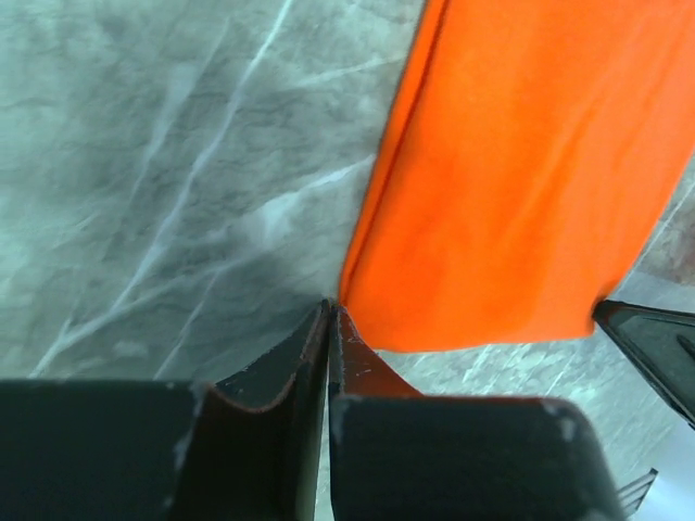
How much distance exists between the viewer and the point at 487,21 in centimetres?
13.5

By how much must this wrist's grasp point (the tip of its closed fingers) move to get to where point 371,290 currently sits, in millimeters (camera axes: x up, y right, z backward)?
(8, 15, -7)

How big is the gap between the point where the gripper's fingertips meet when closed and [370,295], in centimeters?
1.8

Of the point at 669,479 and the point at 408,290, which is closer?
the point at 408,290

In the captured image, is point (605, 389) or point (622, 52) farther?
point (605, 389)

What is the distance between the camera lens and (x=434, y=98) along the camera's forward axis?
0.137m

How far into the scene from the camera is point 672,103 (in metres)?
0.215

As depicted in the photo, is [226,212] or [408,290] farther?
[408,290]

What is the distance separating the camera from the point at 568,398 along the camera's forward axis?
1.055ft

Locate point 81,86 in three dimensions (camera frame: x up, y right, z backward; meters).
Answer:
(0.038, -0.057, -0.091)

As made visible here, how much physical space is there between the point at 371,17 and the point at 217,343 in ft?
0.354

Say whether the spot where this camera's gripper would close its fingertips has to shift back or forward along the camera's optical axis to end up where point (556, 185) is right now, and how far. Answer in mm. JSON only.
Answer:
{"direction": "forward", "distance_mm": 36}

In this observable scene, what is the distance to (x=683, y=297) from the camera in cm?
38.9

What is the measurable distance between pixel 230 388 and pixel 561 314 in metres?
0.223

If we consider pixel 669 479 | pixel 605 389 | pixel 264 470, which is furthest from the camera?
pixel 669 479

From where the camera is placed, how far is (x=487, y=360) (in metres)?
0.231

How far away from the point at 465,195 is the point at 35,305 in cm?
13.8

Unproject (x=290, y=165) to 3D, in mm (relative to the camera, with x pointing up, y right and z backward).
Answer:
(29, -16, -125)

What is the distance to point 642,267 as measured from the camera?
0.999ft

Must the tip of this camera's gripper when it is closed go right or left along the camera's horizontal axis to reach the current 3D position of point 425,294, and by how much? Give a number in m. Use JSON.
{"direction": "right", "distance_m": 0.037}

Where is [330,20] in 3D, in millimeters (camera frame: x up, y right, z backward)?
(66, -4, -115)

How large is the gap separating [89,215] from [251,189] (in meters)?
0.041

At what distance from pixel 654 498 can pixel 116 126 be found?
86.3cm

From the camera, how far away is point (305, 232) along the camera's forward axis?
136mm

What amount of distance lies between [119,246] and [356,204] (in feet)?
0.238

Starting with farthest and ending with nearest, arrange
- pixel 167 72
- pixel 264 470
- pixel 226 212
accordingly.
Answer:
pixel 226 212 > pixel 167 72 > pixel 264 470

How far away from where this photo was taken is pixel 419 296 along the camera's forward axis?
167 mm
